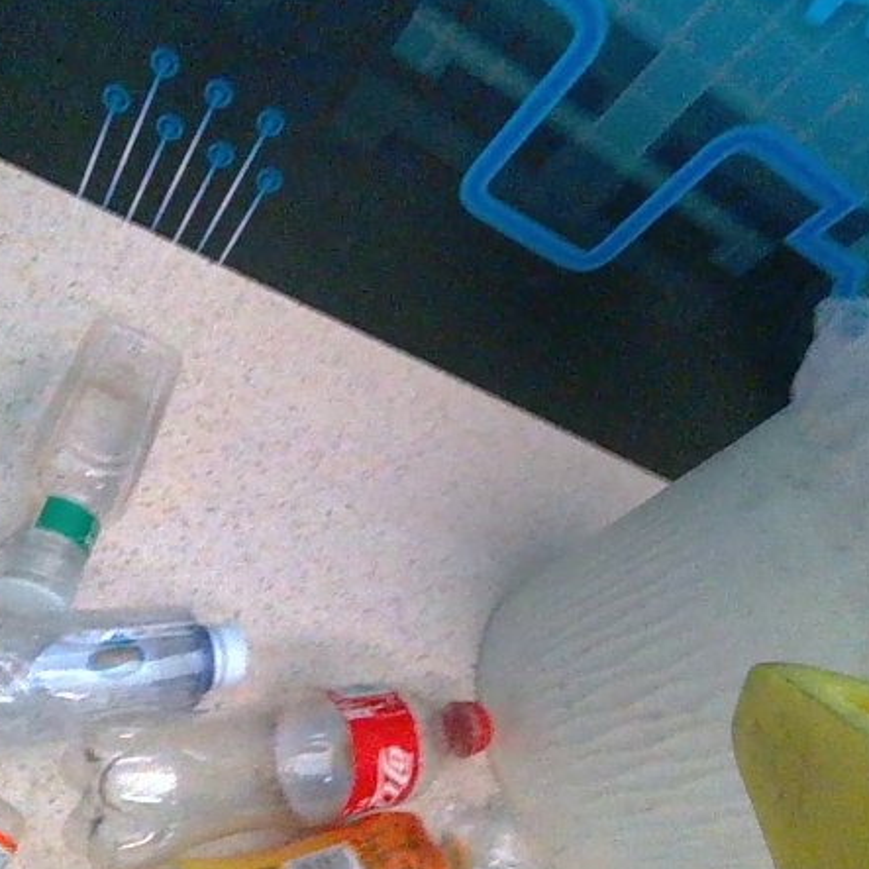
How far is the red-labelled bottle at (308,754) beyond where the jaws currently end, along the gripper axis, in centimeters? 17.7
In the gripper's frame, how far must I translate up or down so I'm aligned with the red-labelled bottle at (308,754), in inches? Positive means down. 9.0
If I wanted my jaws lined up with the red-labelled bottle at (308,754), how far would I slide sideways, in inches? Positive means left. 0.9
